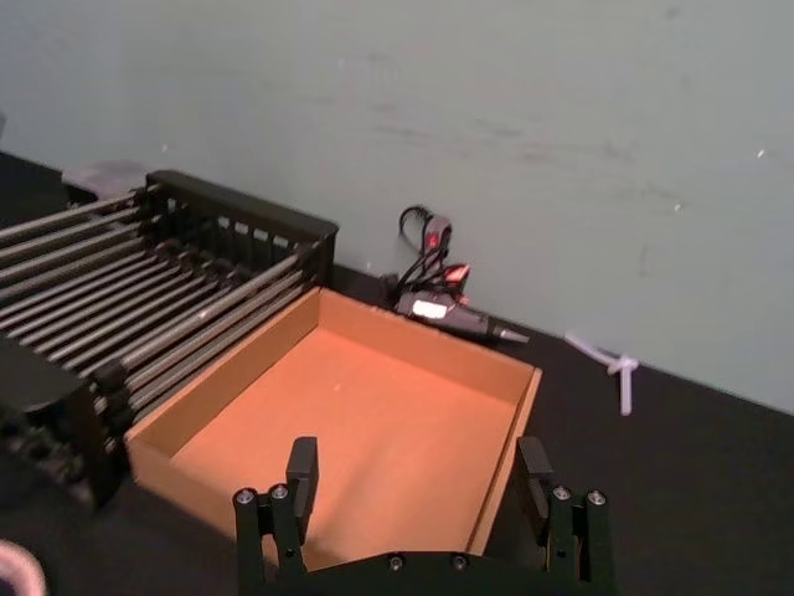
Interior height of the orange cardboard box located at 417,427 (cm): 3.6
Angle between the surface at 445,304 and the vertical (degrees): 45
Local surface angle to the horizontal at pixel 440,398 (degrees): 1
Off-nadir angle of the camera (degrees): 59
